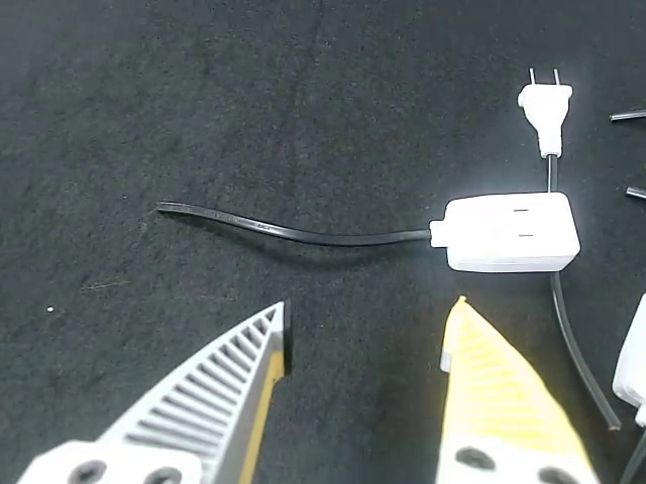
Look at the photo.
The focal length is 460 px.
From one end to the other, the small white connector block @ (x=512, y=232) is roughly 5.7 cm.
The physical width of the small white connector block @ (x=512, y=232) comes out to 3.3 cm.
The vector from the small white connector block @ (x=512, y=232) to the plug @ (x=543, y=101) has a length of 8.6 cm.
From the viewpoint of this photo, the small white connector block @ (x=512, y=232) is 19.0 cm away.
